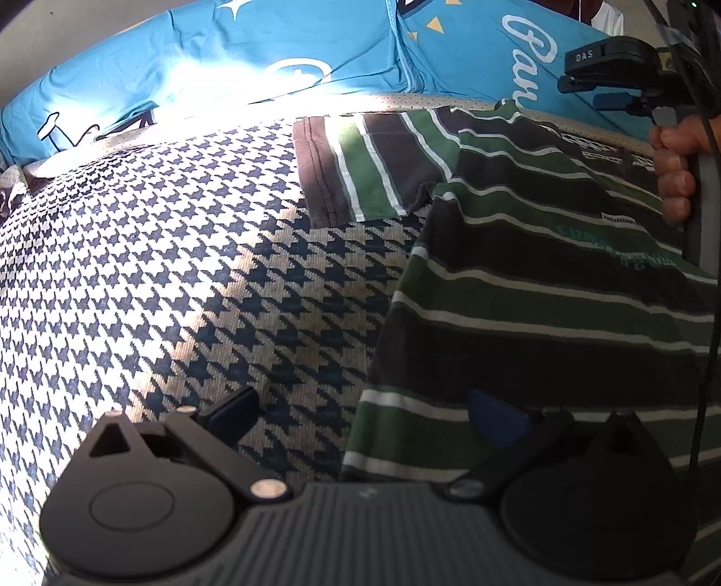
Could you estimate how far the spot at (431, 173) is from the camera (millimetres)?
244 mm.
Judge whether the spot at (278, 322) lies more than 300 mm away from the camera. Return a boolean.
False
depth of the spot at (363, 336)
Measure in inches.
7.0 in.
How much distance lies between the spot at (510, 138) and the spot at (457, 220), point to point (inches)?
6.3 in.
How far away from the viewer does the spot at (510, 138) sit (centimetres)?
28.3 cm.
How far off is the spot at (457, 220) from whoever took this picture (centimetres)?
20.7 cm.
